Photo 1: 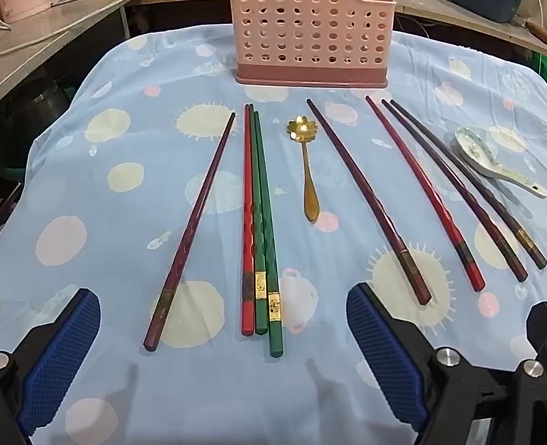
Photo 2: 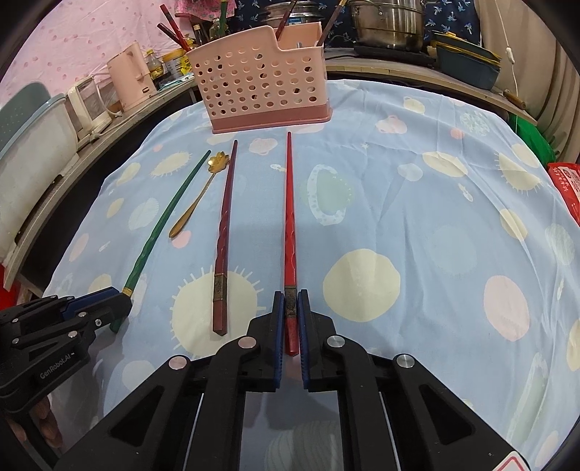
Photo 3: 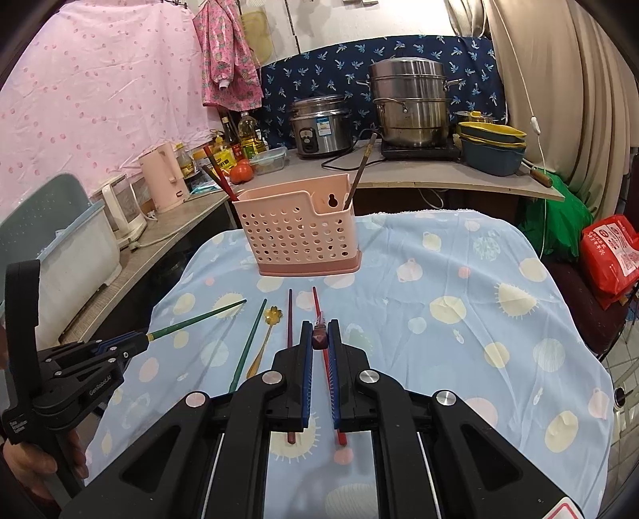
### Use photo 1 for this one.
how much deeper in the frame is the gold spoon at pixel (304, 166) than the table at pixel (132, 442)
0.139 meters

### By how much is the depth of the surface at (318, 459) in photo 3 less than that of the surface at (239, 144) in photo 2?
0.071 meters

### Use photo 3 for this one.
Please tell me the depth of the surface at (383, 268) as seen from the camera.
0.388 meters

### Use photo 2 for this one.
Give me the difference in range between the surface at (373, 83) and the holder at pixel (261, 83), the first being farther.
0.052 meters

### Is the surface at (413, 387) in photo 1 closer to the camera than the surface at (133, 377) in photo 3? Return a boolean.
true

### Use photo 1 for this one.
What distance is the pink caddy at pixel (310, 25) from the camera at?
0.314 meters

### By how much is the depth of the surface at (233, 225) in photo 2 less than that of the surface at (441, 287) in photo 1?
0.038 meters

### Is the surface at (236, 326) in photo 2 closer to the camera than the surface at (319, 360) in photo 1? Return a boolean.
true

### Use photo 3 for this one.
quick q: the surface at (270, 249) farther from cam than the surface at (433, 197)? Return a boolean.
false

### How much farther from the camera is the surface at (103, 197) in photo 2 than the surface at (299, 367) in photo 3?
0.182 meters

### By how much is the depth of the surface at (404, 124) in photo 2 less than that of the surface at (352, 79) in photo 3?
0.657 meters

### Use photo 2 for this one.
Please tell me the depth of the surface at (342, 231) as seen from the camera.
0.152 meters

